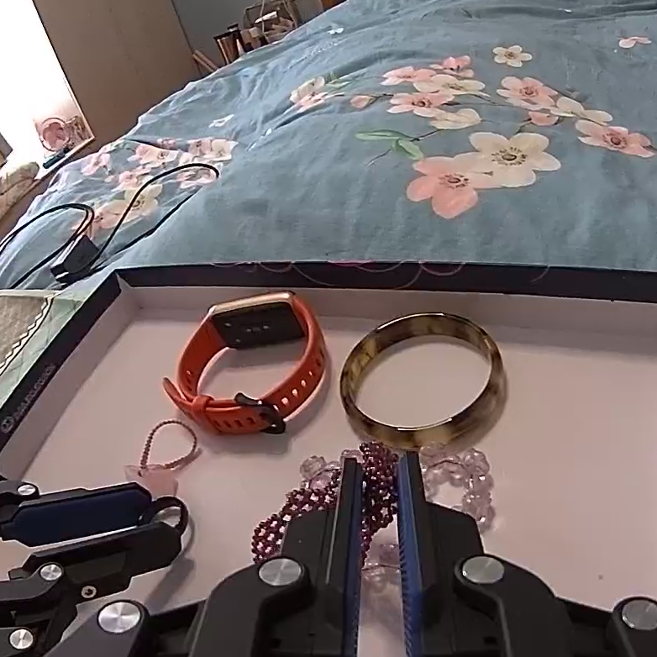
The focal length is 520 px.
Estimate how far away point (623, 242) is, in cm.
34.0
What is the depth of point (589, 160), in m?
0.425
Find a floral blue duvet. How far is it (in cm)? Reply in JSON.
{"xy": [589, 100], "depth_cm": 57.6}
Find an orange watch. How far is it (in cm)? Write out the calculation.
Position in the image: (257, 320)
Opposite edges: (210, 429), (296, 296)
Span in pixels = √((296 - 210)² + (429 - 296)²) = 158 px
Physical span ≈ 6.7 cm
Distance = focal length × physical span / span in pixels = 520 × 6.7 / 158 = 22.1 cm
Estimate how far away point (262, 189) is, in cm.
48.5
